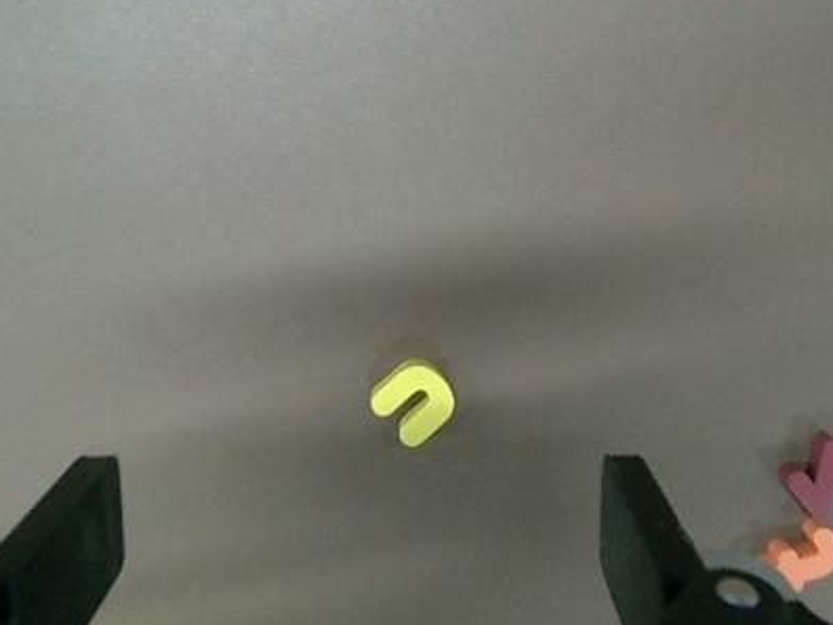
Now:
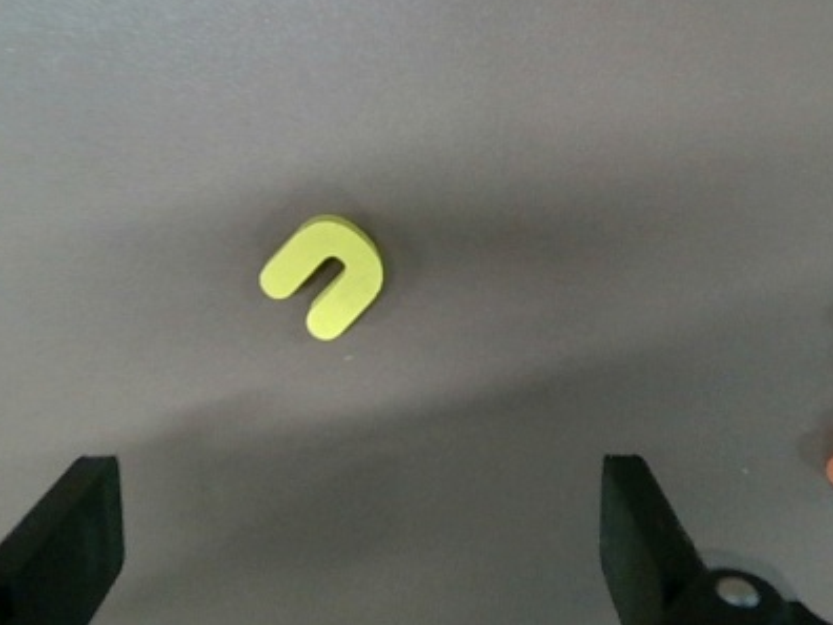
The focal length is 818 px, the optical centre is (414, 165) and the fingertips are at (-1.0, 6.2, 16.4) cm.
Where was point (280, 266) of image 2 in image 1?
[386, 394]
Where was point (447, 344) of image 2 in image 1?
[491, 454]
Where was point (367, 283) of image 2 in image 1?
[442, 409]
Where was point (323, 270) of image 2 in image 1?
[414, 398]
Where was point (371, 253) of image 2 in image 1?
[447, 389]
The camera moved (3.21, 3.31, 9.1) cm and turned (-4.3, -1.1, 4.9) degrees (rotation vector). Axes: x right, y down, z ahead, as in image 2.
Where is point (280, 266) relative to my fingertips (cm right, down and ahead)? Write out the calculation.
Match in image 1: (386, 394)
Lens distortion: small
Without the rotation = (386, 394) rotated by (4.3, 1.1, -4.9) degrees = (419, 330)
Shift in x = 419 - 280 = 139 px
Pixels from centre = 419 - 414 = 5 px
Depth = (focal length * move right - pixels from centre * move ahead) / shift = (818 * 3.21 - 5 * 9.1) / 139 = (2625.78 - 45.5) / 139 = 2580.28 / 139 = 18.6 cm
Right of the camera = (x - centre x) * depth / focal length = (280 - 414) * 18.6 / 818 = -3.0 cm
Down from the camera = (y - centre y) * depth / focal length = (266 - 165) * 18.6 / 818 = 2.3 cm
From the fingertips = (right, down, depth) - fingertips = (-3.0, 2.3, 18.6) - (-1.0, 6.2, 16.4) = (-2.0, -3.9, 2.2) cm
Is that point where the fingertips would close? no
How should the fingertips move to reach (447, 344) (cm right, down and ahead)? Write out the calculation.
Match in image 1: (491, 454)
Lens distortion: small
Without the rotation = (491, 454) rotated by (4.3, 1.1, -4.9) degrees = (526, 379)
Shift in x = 526 - 447 = 79 px
Pixels from centre = 526 - 414 = 112 px
Depth = (focal length * move right - pixels from centre * move ahead) / shift = (818 * 3.21 - 112 * 9.1) / 79 = (2625.78 - 1019.2) / 79 = 1606.58 / 79 = 20.3 cm
Right of the camera = (x - centre x) * depth / focal length = (447 - 414) * 20.3 / 818 = 0.8 cm
Down from the camera = (y - centre y) * depth / focal length = (344 - 165) * 20.3 / 818 = 4.4 cm
From the fingertips = (right, down, depth) - fingertips = (0.8, 4.4, 20.3) - (-1.0, 6.2, 16.4) = (1.8, -1.8, 3.9) cm
Is that point where the fingertips would close? no
